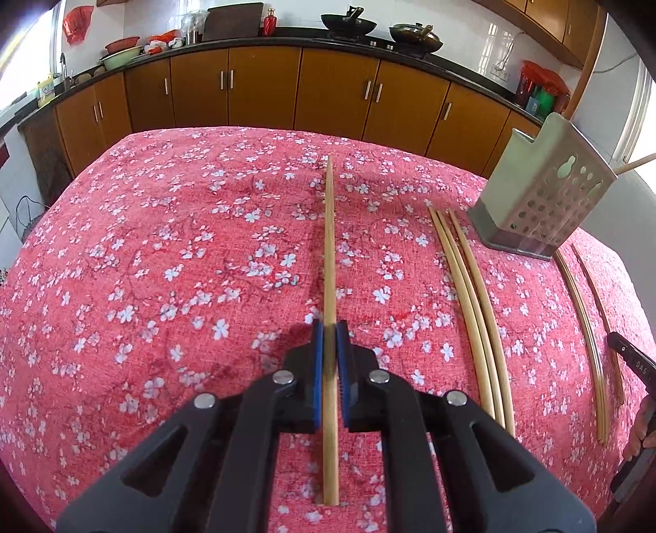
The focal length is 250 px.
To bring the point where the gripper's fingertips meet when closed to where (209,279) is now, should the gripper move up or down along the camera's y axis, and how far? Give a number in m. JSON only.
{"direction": "up", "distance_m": 0.028}

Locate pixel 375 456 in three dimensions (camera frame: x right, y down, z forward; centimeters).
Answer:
(2.3, 9.0, 9.4)

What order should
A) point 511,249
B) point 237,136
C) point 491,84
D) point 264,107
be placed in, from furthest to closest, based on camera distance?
point 491,84 → point 264,107 → point 237,136 → point 511,249

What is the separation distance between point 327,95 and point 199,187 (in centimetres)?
121.8

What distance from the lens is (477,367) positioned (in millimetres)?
128

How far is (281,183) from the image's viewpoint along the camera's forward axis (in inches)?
8.24

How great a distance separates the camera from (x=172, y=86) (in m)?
0.974

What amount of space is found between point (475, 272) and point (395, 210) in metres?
0.087

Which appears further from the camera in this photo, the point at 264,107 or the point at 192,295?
the point at 264,107

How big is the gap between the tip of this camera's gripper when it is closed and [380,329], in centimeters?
3.2

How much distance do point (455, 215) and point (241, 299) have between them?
0.213m

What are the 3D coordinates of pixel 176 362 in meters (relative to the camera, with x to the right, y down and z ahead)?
(-0.077, 0.048, 0.107)

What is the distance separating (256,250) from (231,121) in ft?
4.671

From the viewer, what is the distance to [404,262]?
0.572 ft

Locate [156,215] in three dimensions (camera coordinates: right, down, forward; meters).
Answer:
(-0.137, -0.042, 0.166)

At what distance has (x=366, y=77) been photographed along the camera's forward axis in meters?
0.990

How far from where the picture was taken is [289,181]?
213mm

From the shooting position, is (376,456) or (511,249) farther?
(511,249)

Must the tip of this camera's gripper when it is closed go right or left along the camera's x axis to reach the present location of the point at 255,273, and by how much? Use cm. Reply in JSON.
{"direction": "left", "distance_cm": 4.3}

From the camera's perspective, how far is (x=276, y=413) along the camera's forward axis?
2.41 inches

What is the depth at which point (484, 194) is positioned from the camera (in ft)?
0.697

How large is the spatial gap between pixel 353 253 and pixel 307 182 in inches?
3.45

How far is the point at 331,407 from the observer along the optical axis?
10.5 centimetres

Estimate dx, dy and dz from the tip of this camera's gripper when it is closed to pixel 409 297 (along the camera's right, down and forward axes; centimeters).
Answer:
(5.4, -1.6, 2.5)

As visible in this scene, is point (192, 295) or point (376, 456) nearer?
point (376, 456)

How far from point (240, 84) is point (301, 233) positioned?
4.420ft

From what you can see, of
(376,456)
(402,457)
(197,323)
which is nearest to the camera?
(402,457)
